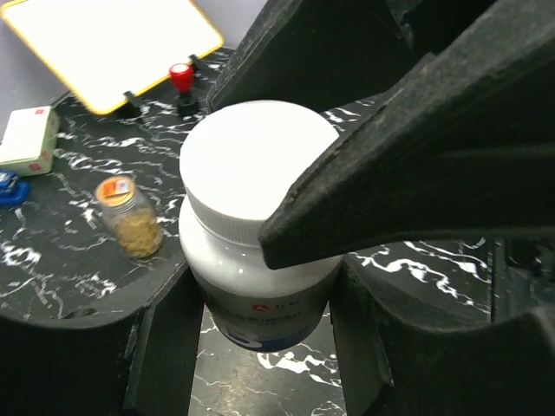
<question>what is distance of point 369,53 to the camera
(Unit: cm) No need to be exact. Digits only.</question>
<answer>10</answer>
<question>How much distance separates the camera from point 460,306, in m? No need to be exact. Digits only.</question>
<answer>0.37</answer>
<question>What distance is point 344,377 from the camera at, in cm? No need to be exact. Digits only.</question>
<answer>11</answer>
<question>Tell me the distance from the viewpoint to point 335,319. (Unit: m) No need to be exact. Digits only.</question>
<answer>0.12</answer>
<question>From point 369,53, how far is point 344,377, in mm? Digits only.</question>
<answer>100</answer>
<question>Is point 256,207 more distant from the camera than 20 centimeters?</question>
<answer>no</answer>
